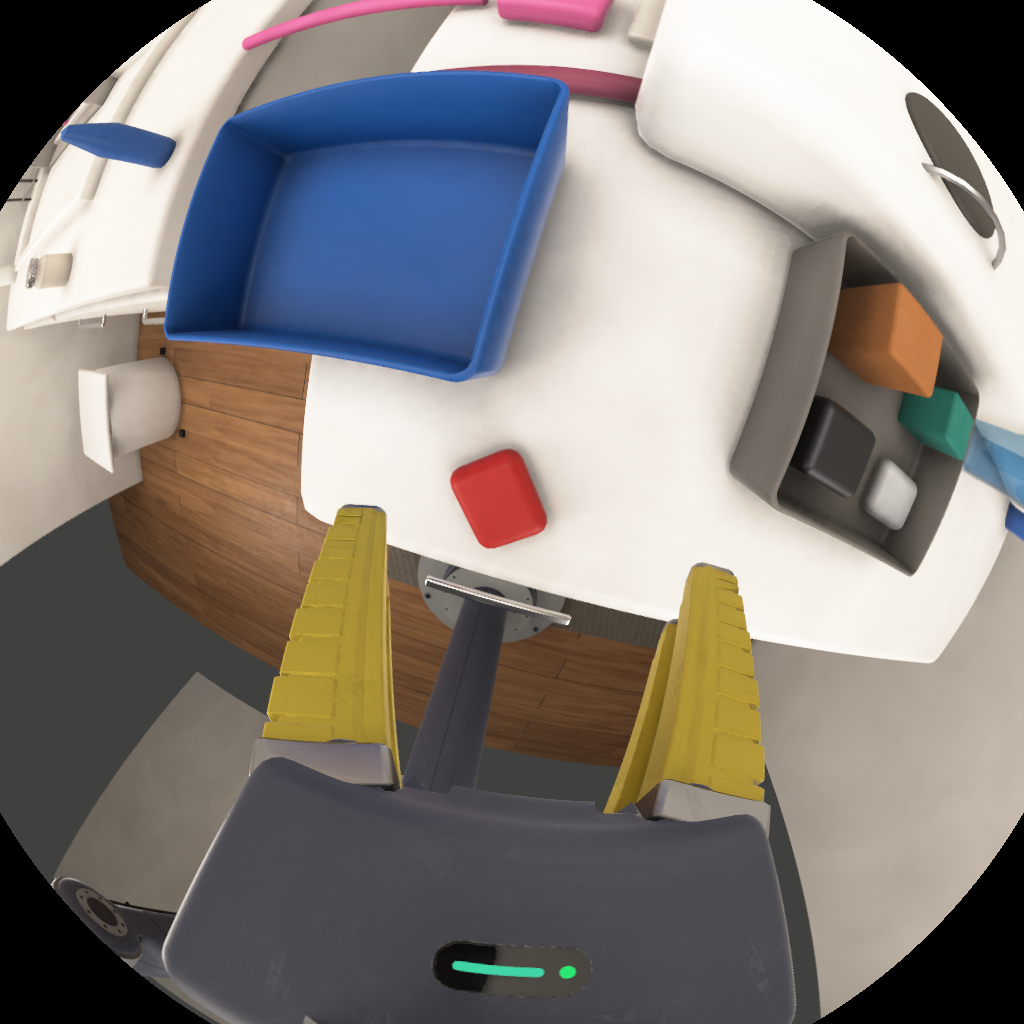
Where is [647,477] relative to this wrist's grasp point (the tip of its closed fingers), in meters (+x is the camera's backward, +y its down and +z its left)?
(-0.079, -0.051, -0.080)

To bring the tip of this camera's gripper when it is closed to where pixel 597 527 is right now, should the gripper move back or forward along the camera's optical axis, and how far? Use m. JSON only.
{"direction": "forward", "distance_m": 0.097}

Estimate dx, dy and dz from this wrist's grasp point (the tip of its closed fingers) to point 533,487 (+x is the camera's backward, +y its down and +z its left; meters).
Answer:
(-0.077, -0.043, -0.004)

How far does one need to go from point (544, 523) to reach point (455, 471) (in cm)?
6.5

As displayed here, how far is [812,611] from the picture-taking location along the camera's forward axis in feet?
0.83

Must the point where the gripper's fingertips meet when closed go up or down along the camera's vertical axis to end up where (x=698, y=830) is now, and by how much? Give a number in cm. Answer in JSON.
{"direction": "down", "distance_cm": 2.3}

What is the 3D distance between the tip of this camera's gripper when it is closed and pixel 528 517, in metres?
0.08

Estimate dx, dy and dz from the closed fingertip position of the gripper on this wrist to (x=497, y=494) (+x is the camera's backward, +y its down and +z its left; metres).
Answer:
(-0.073, -0.039, 0.018)

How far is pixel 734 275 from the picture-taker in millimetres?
162

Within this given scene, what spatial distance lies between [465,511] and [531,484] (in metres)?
0.04

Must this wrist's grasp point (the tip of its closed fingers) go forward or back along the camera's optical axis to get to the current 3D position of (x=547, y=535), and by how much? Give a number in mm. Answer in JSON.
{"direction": "forward", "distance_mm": 103}

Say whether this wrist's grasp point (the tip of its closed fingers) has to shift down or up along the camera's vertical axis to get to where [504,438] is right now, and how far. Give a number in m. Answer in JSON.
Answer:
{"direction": "up", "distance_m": 0.075}

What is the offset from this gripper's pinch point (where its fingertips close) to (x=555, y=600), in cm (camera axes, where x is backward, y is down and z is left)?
(-109.9, 28.7, -14.6)

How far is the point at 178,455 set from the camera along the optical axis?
1.23 meters

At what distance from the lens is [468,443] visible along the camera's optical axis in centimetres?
22.6

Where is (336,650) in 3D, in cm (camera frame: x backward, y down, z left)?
(-6.7, 3.0, 3.8)

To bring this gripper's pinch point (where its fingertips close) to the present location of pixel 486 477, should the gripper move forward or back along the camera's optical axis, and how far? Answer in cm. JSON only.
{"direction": "forward", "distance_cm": 6.9}

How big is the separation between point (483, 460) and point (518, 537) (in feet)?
0.18

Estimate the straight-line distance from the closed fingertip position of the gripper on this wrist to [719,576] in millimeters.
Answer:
74

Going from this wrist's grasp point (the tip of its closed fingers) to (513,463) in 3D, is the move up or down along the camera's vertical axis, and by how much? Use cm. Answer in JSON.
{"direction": "up", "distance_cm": 5.7}
